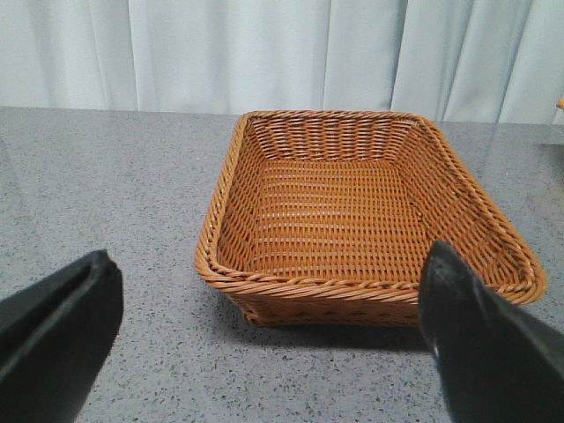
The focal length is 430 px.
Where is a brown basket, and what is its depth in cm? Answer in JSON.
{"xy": [361, 211], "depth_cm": 46.0}
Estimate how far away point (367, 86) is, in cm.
71.7
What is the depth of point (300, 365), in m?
0.301
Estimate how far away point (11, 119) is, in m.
0.689
